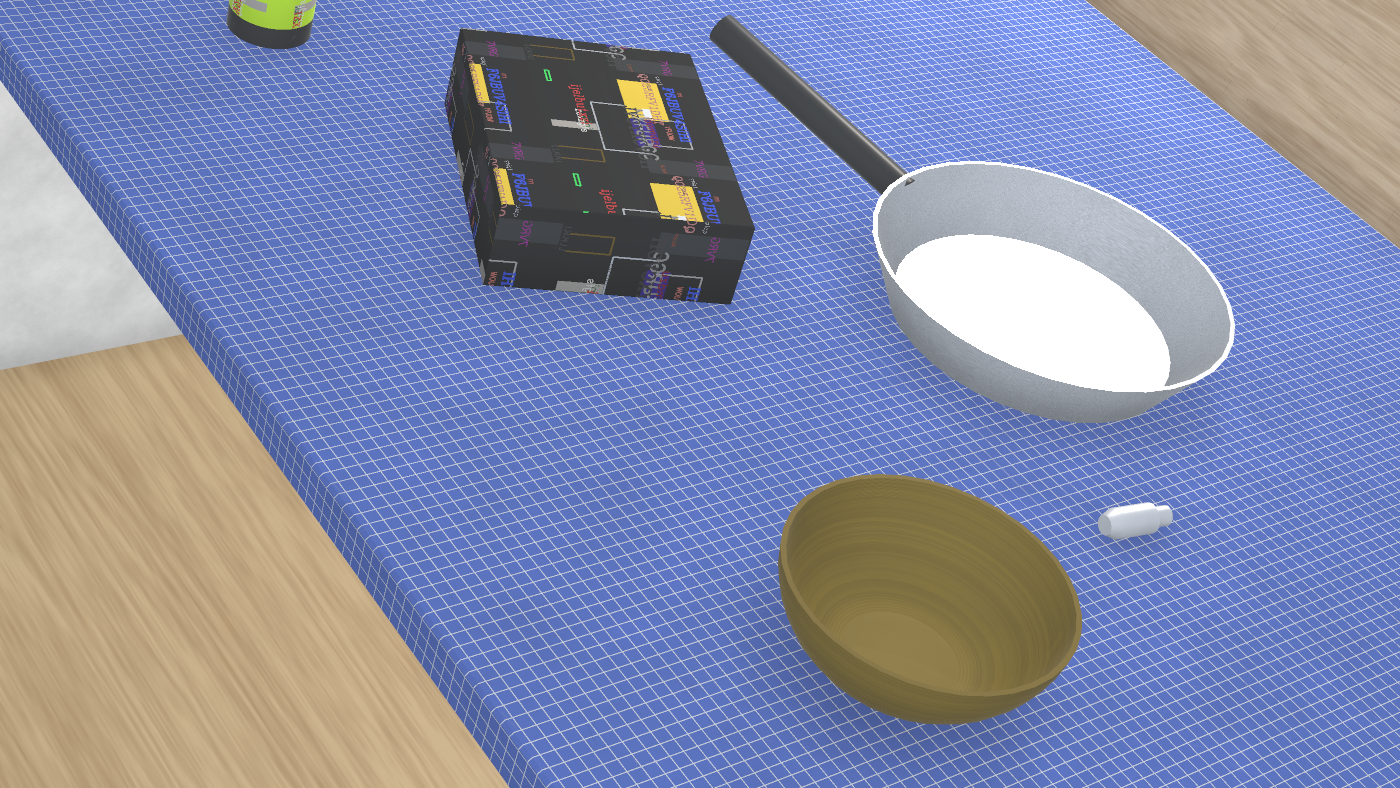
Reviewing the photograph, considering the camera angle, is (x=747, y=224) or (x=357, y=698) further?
(x=357, y=698)

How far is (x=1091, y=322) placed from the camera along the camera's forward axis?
4.808ft

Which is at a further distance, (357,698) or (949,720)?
(357,698)

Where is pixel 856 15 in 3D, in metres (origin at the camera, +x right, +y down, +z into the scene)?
(0.120, -0.290, 1.729)

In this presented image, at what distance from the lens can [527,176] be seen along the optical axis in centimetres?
133.1

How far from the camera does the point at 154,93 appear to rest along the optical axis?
1407 mm

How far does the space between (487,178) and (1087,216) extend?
0.425m

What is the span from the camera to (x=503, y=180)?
52.01 inches

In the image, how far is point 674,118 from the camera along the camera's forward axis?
4.674 feet

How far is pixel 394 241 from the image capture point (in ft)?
4.426

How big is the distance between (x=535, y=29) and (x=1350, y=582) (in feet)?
2.208

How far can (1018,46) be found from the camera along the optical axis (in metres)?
1.757

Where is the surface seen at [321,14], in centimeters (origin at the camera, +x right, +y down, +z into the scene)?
(-25.7, -25.8, 153.2)

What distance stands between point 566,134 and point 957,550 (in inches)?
14.53

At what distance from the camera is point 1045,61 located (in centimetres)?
174.8

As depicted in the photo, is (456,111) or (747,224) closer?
(747,224)

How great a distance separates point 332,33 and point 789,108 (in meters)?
0.312
